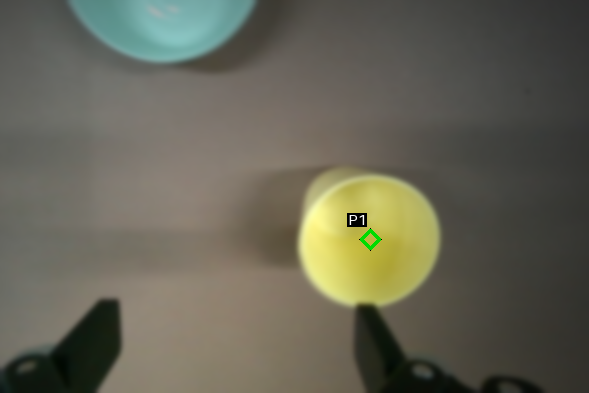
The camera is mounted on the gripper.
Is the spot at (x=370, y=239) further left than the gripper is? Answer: no
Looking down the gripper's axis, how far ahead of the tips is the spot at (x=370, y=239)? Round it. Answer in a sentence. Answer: Along where the gripper points, the separation between its tips and the spot at (x=370, y=239) is 12 cm.
